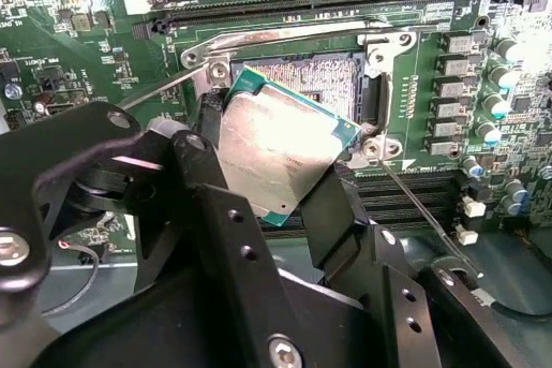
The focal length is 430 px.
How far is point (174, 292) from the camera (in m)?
0.07
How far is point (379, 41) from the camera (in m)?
0.18
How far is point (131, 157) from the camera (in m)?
0.11
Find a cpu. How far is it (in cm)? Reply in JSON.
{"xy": [278, 135], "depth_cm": 14.5}
